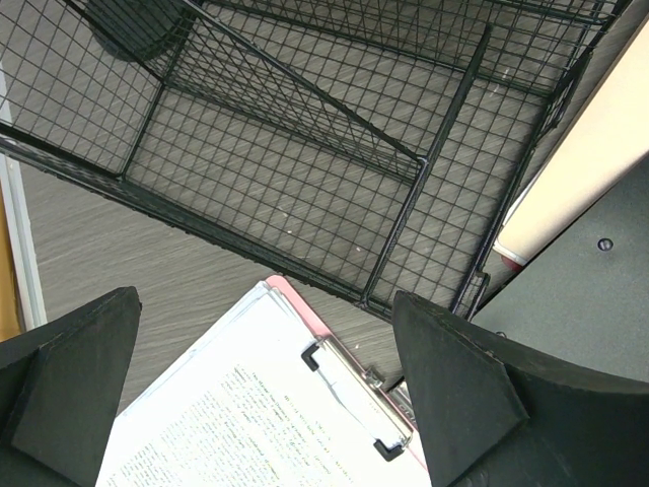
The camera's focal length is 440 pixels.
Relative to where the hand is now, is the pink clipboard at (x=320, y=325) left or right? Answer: right
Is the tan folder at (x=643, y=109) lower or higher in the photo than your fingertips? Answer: higher
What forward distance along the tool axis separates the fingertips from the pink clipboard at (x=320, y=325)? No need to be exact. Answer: 3 in
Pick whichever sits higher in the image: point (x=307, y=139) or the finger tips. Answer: point (x=307, y=139)
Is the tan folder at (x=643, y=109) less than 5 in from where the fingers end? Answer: no
